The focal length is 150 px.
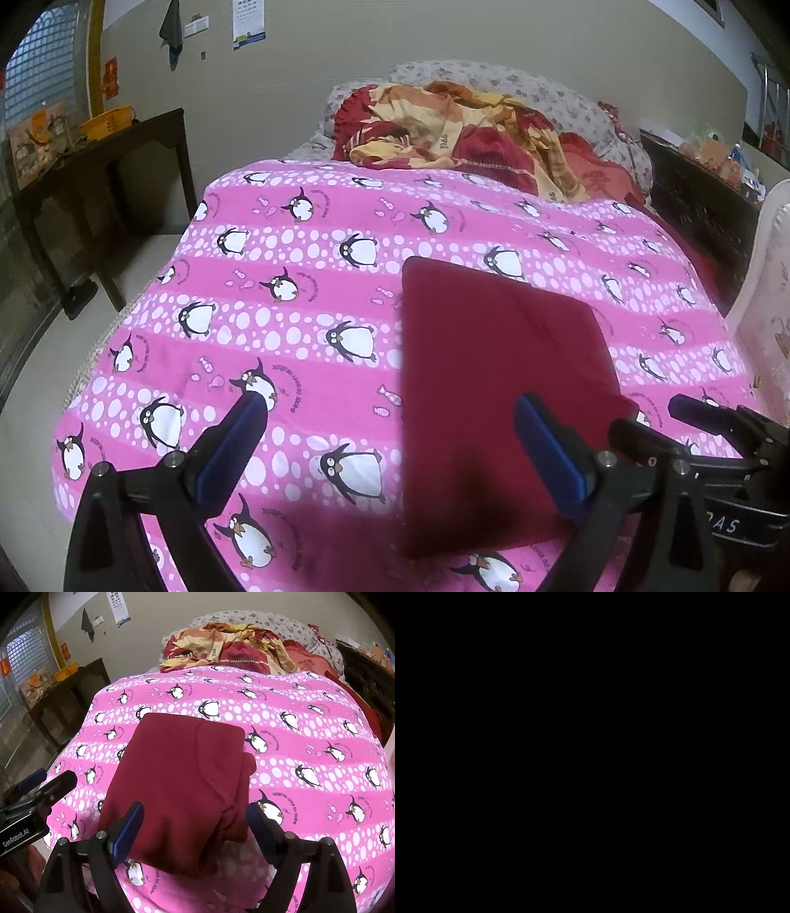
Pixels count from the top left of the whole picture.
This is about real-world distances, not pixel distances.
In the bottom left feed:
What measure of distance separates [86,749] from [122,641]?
147.5cm

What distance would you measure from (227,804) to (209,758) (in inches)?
2.85

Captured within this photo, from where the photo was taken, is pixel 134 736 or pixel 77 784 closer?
pixel 134 736

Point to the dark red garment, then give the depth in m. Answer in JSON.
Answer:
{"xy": [183, 780], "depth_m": 0.192}

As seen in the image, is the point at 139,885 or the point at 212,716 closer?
the point at 139,885

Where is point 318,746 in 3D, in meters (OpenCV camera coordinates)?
(0.271, -0.035, 0.247)

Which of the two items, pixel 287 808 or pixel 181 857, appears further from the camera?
pixel 287 808

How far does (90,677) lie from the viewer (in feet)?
4.570

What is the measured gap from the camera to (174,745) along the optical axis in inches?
9.21

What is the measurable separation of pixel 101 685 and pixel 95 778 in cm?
186.9

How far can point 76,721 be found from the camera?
1762mm

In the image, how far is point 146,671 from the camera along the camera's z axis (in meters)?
1.347

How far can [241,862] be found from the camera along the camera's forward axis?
0.508 ft

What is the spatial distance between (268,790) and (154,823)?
0.556ft

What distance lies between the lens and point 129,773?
0.698 feet

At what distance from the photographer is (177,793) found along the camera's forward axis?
0.181 meters

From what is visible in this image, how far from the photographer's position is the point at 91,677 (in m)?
1.403

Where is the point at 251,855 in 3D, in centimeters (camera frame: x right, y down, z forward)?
(7.3, 11.9, 15.8)
